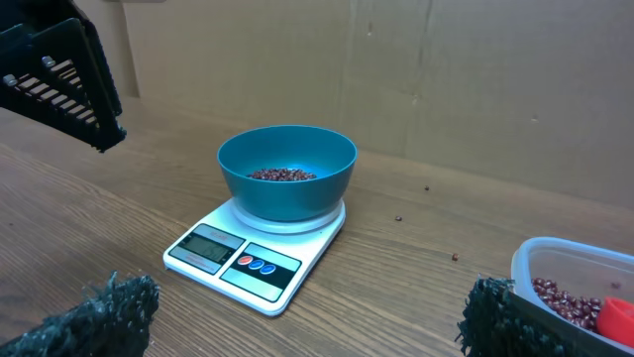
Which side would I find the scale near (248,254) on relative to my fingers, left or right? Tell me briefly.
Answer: Left for the scale.
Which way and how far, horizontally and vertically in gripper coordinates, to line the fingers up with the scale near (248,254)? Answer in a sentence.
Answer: It's 7.3cm to the left and 15.1cm down.
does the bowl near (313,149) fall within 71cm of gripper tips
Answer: yes
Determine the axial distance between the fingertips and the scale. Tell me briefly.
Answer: Looks like 21.1cm.
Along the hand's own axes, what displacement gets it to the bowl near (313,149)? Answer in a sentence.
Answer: You'd move 0.4cm to the left, 8.6cm down and 36.8cm forward.
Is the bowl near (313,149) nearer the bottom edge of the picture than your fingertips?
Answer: No.
